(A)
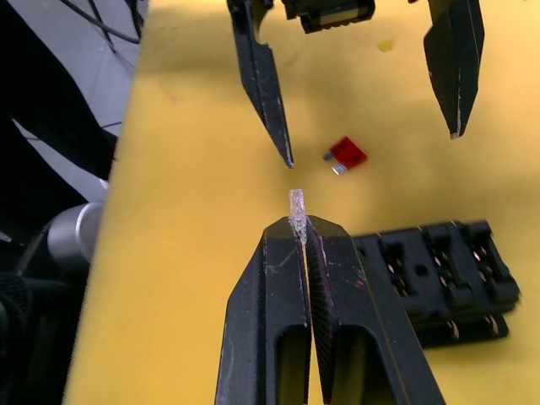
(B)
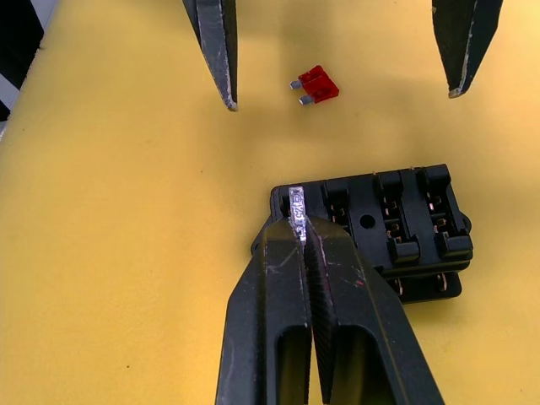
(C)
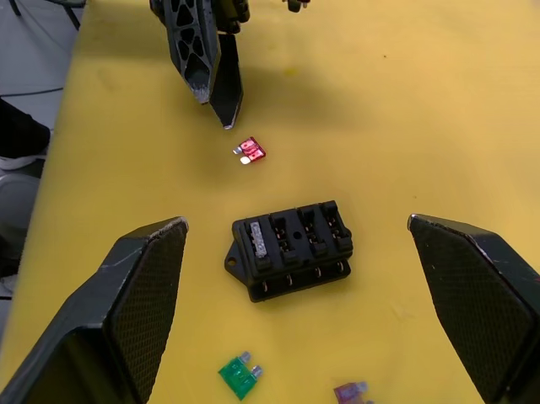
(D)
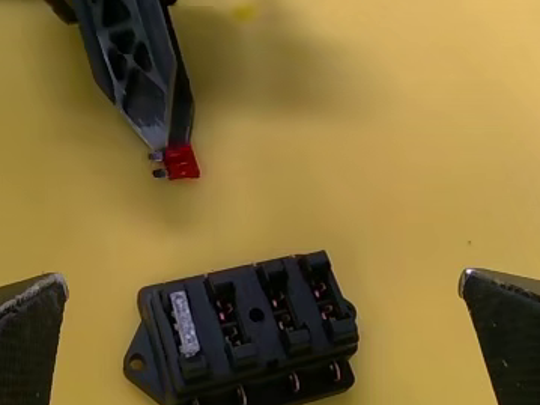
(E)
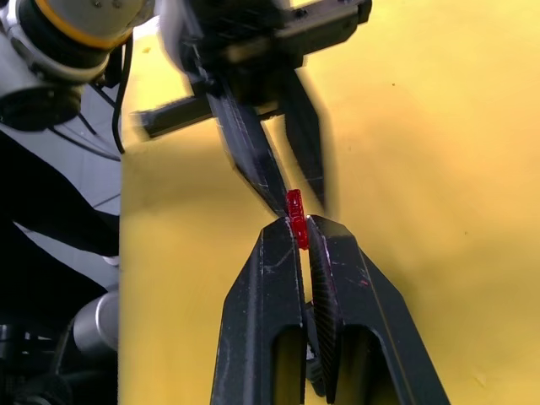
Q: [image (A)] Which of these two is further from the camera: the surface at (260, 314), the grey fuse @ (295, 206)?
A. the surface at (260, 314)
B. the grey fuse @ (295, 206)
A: B.
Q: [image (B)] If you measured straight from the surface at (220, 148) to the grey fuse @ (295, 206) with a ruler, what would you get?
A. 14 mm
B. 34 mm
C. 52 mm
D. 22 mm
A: C.
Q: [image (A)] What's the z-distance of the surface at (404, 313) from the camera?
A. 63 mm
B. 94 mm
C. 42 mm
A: A.
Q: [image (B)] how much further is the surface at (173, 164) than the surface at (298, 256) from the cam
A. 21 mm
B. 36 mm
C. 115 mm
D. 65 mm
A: D.
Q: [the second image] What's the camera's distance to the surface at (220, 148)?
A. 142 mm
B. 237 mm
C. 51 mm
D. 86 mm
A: A.
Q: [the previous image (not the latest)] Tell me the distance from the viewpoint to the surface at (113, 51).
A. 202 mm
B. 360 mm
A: A.
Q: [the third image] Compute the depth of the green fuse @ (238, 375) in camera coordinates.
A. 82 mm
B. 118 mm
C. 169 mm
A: C.
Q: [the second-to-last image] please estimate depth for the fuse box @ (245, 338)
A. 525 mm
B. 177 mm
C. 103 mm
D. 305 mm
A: B.
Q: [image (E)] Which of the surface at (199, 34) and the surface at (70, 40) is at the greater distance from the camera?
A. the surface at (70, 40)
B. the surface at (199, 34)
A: A.
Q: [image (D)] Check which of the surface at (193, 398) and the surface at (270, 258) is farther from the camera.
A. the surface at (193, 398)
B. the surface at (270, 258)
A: B.
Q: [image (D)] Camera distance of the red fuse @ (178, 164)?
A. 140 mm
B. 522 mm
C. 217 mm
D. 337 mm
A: C.
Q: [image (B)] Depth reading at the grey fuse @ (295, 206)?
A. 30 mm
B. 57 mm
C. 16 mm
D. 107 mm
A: D.
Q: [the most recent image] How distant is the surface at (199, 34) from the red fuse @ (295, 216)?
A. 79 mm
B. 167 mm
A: A.
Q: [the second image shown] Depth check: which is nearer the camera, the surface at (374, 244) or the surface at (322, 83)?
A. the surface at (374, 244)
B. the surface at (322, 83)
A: A.
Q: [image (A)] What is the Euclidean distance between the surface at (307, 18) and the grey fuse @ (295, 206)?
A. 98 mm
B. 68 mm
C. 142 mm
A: A.
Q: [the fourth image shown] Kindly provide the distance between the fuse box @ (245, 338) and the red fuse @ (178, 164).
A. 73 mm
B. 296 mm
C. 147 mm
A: A.
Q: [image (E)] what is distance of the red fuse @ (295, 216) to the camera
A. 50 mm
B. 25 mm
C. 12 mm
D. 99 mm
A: D.
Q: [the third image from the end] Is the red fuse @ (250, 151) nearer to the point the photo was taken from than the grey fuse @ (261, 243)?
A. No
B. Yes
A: A.
